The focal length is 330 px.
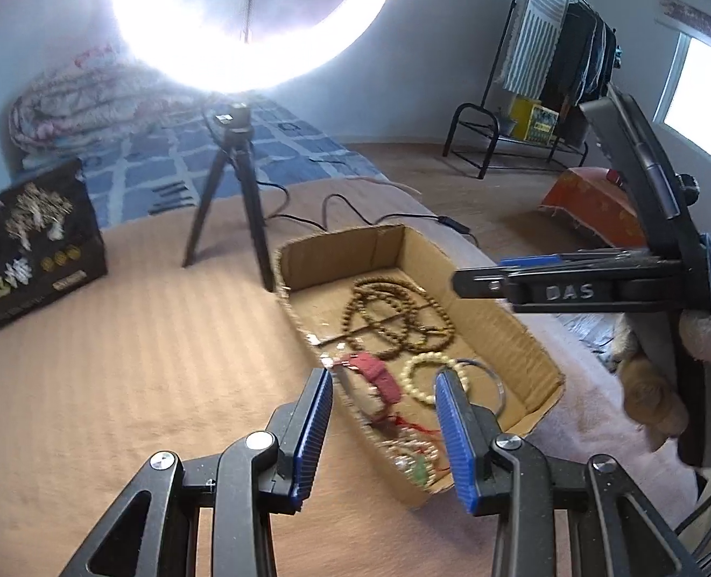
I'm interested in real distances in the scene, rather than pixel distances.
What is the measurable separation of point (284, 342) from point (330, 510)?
0.529ft

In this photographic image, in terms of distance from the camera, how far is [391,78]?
1.577m

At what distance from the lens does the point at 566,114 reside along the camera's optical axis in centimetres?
172.8

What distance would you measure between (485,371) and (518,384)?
0.120 ft

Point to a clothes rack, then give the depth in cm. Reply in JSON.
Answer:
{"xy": [558, 62], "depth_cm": 141.6}

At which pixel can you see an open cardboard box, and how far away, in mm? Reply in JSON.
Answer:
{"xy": [509, 331], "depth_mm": 286}

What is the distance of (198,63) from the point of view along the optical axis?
21.9cm

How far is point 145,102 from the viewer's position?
2.345 feet

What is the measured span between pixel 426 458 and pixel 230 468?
0.199 meters

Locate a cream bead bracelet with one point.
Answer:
(430, 380)

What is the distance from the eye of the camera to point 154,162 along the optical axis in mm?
615

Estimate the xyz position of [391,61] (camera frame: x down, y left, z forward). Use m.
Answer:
(-1.248, -0.172, 1.497)

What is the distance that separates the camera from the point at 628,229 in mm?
1087

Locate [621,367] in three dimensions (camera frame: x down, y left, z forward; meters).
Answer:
(0.044, -0.146, 0.135)

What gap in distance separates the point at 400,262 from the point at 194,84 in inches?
12.05

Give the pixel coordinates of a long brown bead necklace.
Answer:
(395, 315)

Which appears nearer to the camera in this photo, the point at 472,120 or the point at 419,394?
the point at 419,394

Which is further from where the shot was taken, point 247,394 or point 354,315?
point 354,315

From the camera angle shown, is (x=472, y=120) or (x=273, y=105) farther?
(x=472, y=120)

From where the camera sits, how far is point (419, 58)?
60.85 inches

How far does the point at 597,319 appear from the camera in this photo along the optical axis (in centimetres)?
91.6
